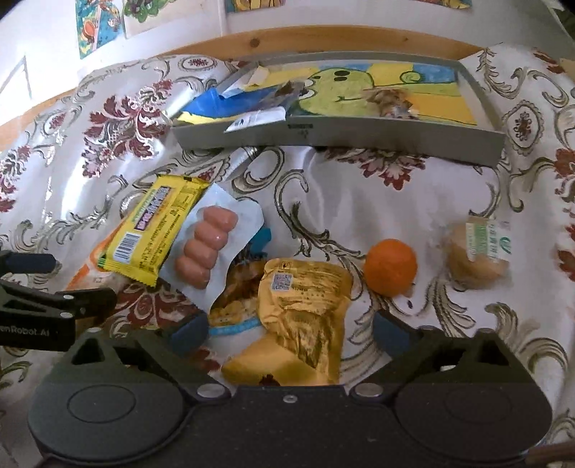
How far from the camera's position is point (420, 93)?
0.28 m

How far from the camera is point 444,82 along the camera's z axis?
0.29 m

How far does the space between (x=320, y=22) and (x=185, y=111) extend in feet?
1.19

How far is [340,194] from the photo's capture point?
21.1 centimetres

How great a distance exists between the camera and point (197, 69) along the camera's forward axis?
0.36m

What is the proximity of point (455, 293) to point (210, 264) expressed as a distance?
173 mm

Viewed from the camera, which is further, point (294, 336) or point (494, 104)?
point (494, 104)

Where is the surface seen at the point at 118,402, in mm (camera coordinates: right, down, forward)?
(-39, 35, 44)

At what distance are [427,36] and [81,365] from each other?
0.58 metres

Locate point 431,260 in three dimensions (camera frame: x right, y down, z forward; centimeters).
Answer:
(10.3, 0.9, 17.9)

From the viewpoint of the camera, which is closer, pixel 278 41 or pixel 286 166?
pixel 286 166

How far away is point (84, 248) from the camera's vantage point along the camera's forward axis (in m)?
0.22

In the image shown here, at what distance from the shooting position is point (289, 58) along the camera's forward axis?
38.2 cm

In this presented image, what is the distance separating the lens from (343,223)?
0.679 ft

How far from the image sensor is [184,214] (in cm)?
20.6

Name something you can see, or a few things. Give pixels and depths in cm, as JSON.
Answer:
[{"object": "sausages", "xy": [207, 248], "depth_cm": 19.4}, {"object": "grey tray", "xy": [359, 133], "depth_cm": 20.8}, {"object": "wrapped bun", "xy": [478, 256], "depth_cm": 14.3}, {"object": "yellow bar", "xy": [158, 230], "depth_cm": 19.1}, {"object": "gold foil packet", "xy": [306, 306], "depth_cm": 15.8}]

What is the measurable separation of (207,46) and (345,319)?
564 mm

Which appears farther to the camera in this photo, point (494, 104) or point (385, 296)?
point (494, 104)
